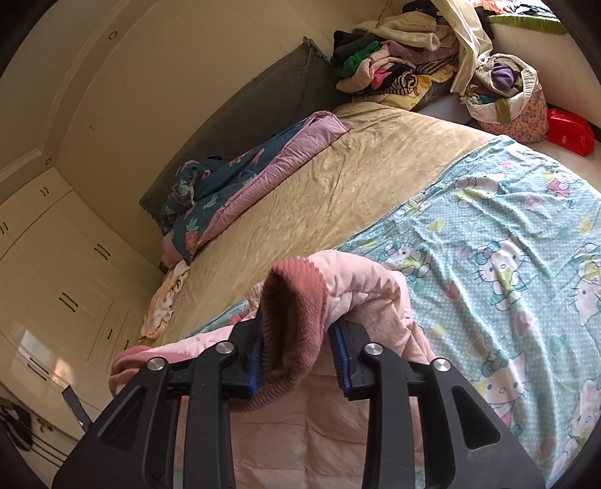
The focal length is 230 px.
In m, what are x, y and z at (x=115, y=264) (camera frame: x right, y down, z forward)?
(-2.133, 0.203, 2.053)

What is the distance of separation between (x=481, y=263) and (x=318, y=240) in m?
0.391

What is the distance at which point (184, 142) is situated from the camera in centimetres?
180.2

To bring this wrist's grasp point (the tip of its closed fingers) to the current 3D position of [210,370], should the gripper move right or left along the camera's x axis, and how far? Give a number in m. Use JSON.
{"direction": "left", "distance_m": 0.030}

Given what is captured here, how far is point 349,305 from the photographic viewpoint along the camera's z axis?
0.100 metres

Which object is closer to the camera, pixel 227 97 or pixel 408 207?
pixel 408 207

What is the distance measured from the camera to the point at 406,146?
58.8 cm

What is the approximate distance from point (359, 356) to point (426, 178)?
512 millimetres

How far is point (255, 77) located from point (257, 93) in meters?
0.227

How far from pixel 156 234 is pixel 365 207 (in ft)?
8.342

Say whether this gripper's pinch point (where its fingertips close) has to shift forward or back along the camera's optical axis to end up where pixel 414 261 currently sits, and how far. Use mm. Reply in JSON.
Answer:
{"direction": "forward", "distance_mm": 225}

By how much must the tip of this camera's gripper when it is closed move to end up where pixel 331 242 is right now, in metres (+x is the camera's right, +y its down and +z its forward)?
(0.076, -0.048, 0.414)

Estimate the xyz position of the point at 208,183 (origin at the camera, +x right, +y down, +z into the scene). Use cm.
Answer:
(-59.1, -41.5, 138.4)

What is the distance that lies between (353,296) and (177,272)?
4.331ft

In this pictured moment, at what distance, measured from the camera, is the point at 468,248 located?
0.948ft

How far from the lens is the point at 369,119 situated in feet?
2.989

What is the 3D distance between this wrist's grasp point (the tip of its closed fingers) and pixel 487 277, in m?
0.288

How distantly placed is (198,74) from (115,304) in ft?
7.871

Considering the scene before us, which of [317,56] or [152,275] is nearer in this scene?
[317,56]

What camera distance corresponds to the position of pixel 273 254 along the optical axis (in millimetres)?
690

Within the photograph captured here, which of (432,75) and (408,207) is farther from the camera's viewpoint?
(432,75)

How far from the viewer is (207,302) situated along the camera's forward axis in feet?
2.576

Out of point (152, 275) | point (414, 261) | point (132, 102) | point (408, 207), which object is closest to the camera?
point (414, 261)

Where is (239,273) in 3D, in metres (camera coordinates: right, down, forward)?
(-0.199, 0.089, 0.758)

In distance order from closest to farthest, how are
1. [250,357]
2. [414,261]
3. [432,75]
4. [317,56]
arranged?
[250,357], [414,261], [432,75], [317,56]

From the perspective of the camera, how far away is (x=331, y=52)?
1343mm

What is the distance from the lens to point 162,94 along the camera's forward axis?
59.29 inches
